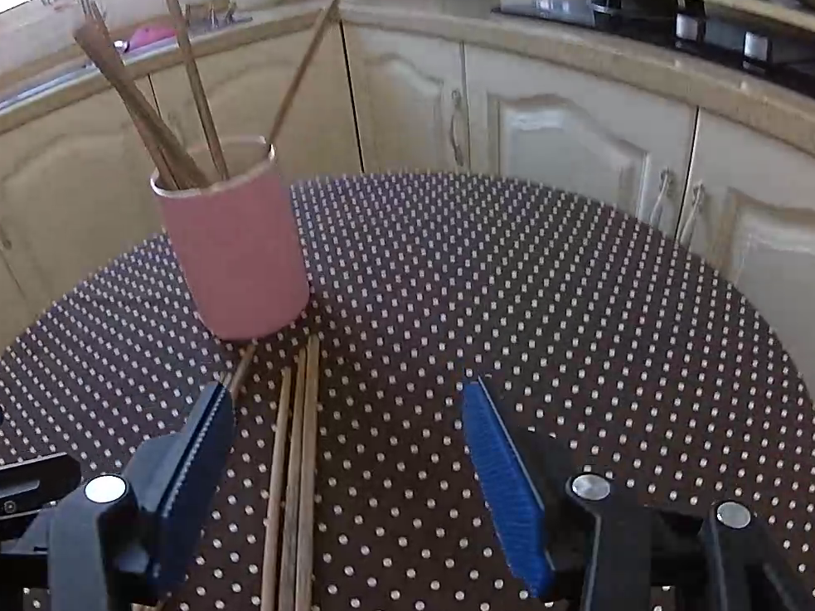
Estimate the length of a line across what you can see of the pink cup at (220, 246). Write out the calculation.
Physical size: about 7.5 cm
Edge pixels: (179, 261), (294, 220)
Size in the image = sqrt((294 - 179)^2 + (261 - 220)^2) = 122 px
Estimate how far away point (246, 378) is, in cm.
29.9
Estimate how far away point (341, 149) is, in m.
1.183
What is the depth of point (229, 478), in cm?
24.2
